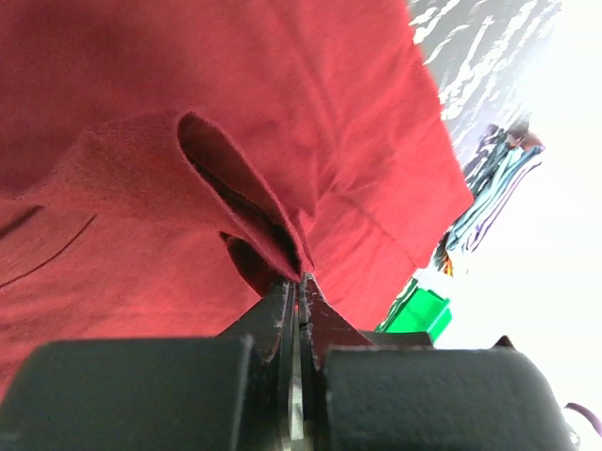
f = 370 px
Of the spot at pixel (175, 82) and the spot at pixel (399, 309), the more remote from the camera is the spot at pixel (399, 309).
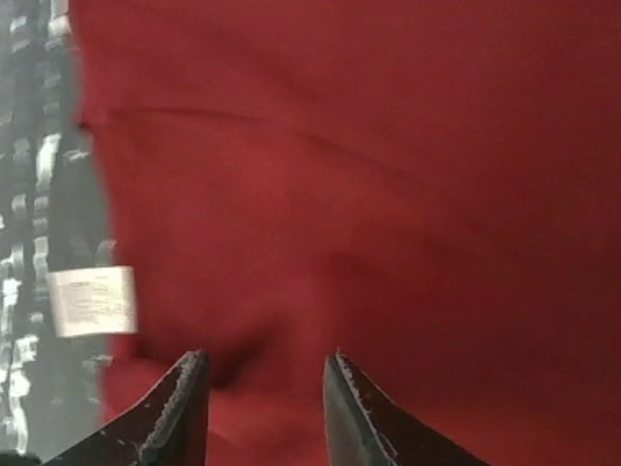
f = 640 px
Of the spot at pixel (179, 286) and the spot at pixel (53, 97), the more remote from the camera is the spot at pixel (53, 97).
